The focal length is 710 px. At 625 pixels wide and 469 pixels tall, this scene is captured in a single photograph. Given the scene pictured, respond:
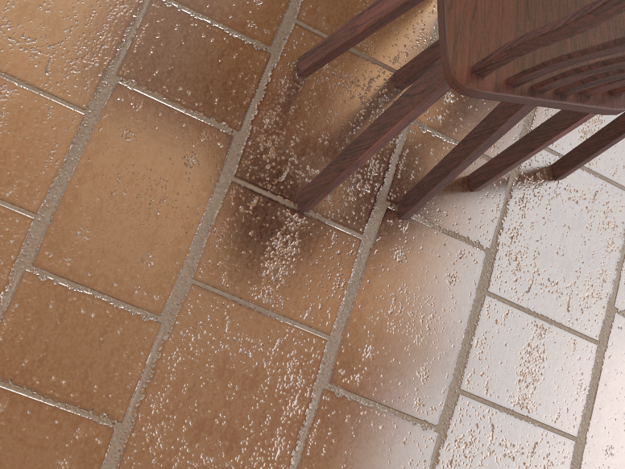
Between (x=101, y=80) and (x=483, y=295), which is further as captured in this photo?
(x=483, y=295)

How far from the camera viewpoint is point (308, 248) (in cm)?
196

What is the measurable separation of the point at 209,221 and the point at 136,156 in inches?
10.0

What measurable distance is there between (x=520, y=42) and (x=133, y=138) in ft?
3.65

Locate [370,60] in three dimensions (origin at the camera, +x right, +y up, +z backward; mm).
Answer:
(169, 516, -2133)

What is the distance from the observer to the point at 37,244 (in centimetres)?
172

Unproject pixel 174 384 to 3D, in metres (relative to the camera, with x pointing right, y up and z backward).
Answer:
(-0.35, -0.38, -1.77)

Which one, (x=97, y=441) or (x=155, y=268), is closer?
(x=97, y=441)

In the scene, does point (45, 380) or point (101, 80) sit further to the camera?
point (101, 80)

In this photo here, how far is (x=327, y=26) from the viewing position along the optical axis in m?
2.11

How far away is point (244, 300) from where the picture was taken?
1.87 metres

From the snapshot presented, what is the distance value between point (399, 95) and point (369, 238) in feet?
1.48

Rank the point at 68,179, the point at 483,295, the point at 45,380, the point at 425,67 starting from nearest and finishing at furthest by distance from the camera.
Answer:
the point at 45,380
the point at 68,179
the point at 425,67
the point at 483,295

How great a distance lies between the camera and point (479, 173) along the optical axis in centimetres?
212

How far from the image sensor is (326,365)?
6.27ft

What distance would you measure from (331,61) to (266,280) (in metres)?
0.68

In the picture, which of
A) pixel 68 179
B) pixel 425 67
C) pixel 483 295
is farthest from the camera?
pixel 483 295

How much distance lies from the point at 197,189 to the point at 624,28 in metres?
1.06

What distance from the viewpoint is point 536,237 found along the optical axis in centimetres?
221

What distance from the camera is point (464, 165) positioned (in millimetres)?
1726

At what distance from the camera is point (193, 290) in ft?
5.99

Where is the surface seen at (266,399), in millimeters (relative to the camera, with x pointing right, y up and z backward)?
(-118, -426, -1839)

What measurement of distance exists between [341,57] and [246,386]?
3.22ft
